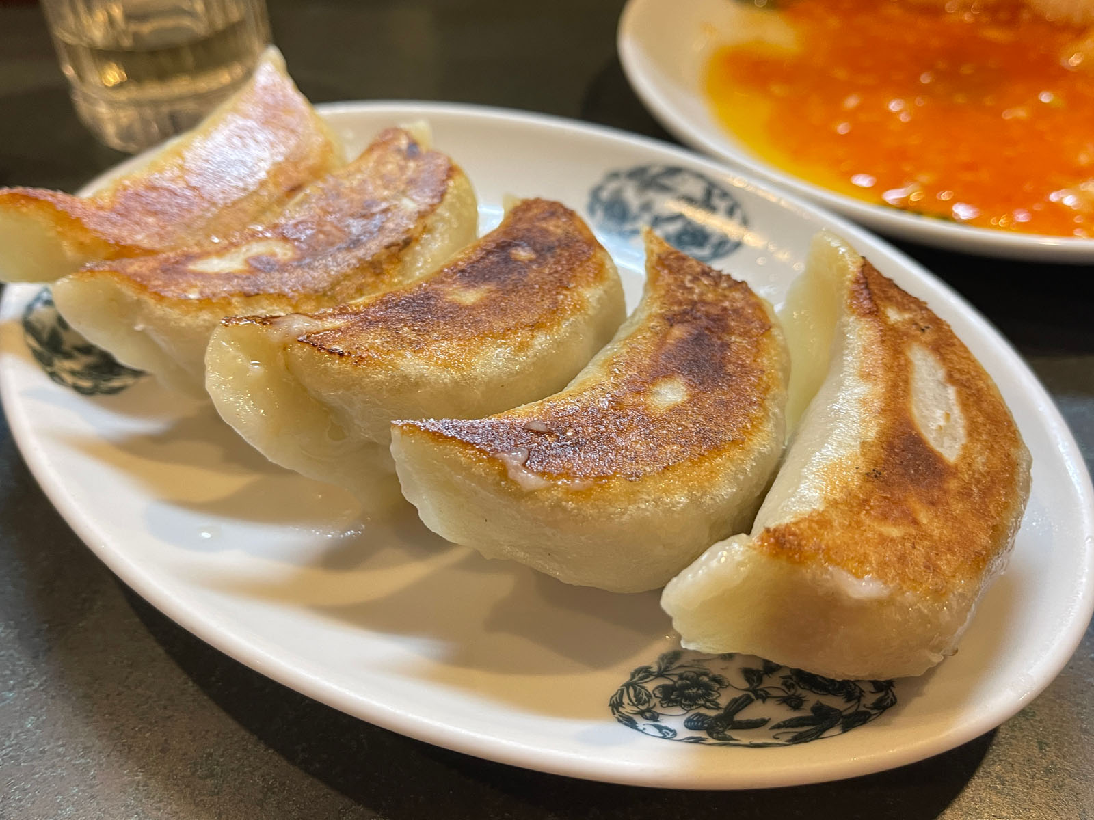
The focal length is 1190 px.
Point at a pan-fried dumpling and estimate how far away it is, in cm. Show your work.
Location: (868, 497)
Endpoints: (809, 667), (937, 316)
Apparent size = sqrt((937 - 809)**2 + (667 - 316)**2) = 374 px
True size ~ 7.5 cm
Distance from the camera = focal length * true size / apparent size = 1190 * 7.5 / 374 = 23.9 cm
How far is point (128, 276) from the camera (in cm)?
28.7
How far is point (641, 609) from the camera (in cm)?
26.5
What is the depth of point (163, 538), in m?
0.268
